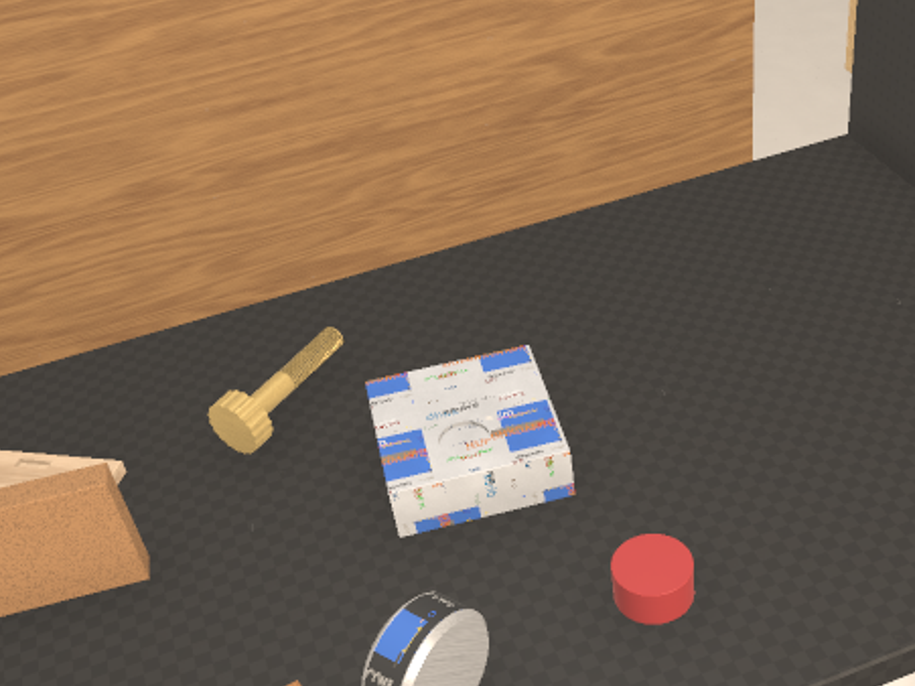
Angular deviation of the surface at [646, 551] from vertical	90°
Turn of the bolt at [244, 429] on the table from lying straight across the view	56°
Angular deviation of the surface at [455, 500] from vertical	0°
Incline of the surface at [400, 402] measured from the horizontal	0°
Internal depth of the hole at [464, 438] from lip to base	0.4 centimeters
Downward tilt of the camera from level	37°
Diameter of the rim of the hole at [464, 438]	3.8 centimeters
